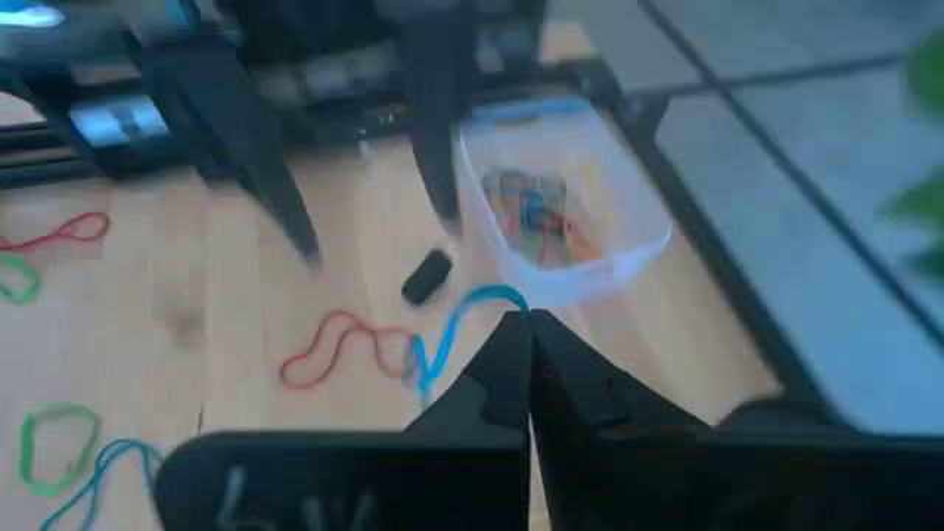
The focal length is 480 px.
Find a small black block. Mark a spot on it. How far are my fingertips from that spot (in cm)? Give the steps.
Where the fingertips would meet: pixel (515, 345), depth ≈ 10.9 cm
Small black block: pixel (428, 276), depth ≈ 43.6 cm
Ahead = object depth − fingertip depth = 43.6 − 10.9 = 32.7 cm
Right of the fingertips ≈ -4.7 cm
Down from the fingertips ≈ -0.7 cm
Straight-line distance = √(ahead² + right² + down²) = √(32.7² + (-4.7)² + (-0.7)²) = 33.0 cm
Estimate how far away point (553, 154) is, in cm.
55.2
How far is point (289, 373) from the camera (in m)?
0.40
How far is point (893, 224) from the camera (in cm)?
167.4
